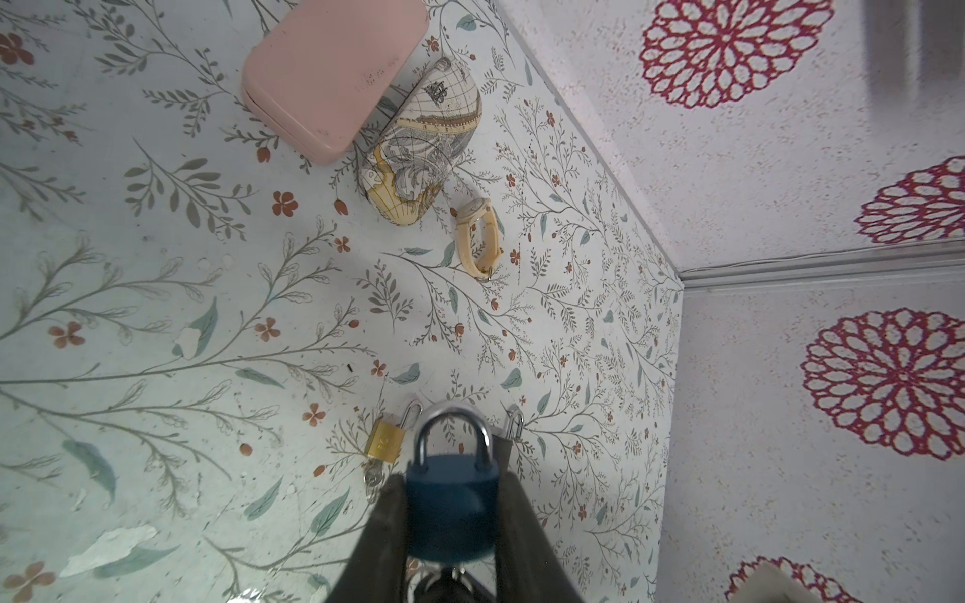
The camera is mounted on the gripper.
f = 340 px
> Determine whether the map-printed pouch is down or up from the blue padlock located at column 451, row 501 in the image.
Up
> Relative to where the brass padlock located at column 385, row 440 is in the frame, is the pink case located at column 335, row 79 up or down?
Up
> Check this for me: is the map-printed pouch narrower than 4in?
Yep
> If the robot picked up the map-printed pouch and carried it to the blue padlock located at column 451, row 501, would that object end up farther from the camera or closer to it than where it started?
Closer
